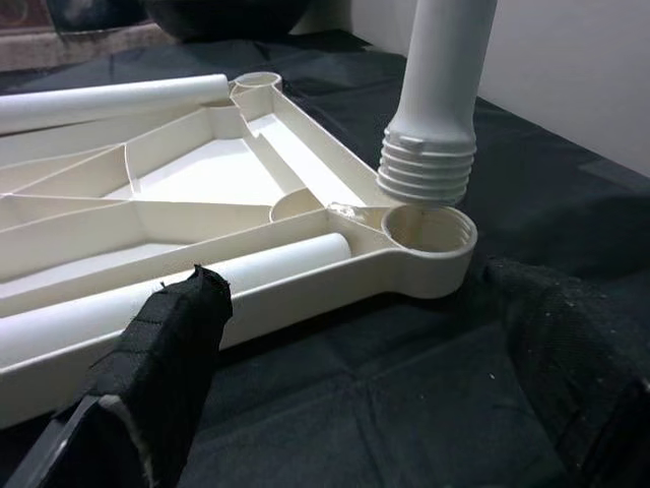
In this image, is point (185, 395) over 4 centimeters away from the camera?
Yes
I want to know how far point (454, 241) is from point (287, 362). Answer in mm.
120 millimeters
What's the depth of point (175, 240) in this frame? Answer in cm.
28.8 centimeters
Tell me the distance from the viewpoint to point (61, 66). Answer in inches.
27.3 inches
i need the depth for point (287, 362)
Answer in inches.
8.4 inches
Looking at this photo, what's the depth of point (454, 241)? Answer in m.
0.247 meters
